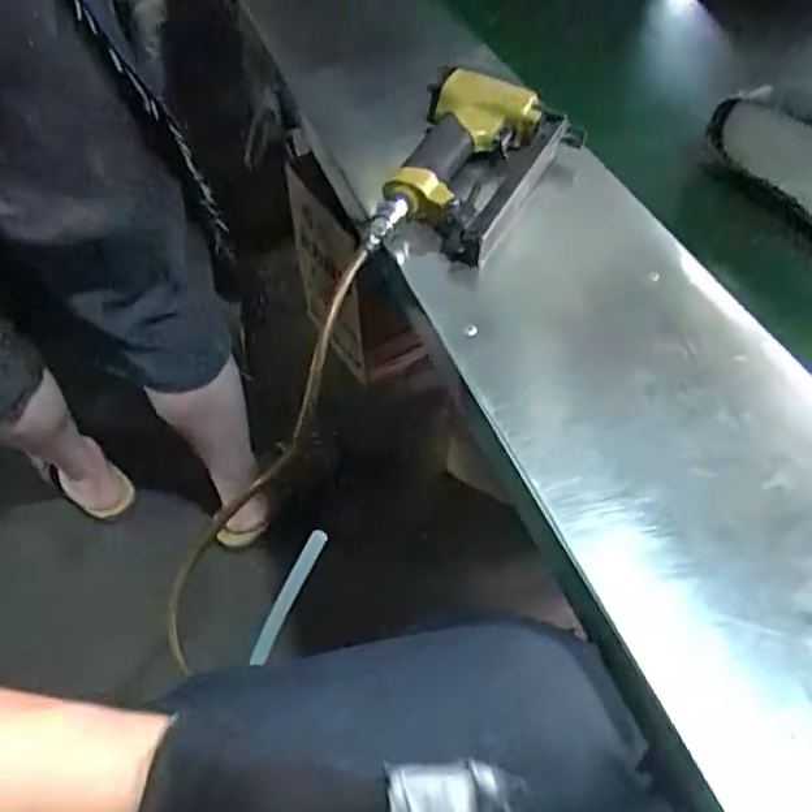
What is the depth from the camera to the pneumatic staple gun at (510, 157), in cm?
63.0
